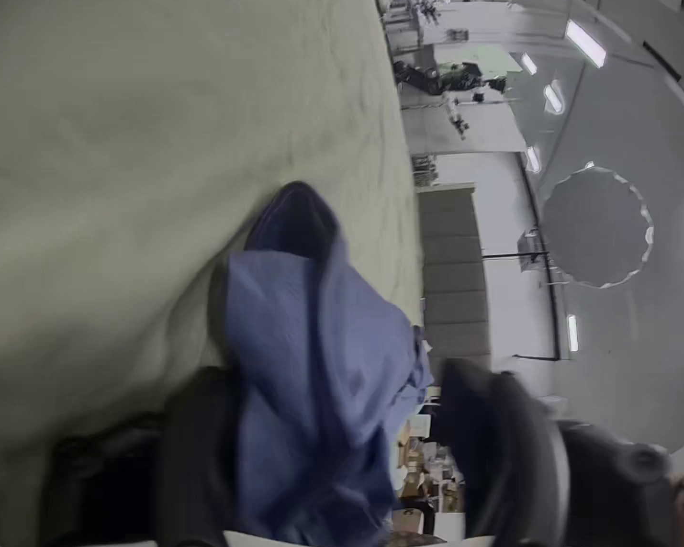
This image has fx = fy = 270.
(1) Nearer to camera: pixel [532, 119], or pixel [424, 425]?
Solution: pixel [424, 425]
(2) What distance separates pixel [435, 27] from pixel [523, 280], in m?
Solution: 6.73
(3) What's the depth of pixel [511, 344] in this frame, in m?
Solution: 6.11
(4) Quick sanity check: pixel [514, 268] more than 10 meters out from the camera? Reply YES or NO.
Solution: NO
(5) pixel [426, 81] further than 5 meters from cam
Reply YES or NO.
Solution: NO
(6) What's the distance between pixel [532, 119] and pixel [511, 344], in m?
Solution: 7.41
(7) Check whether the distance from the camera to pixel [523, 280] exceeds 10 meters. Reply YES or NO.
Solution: NO
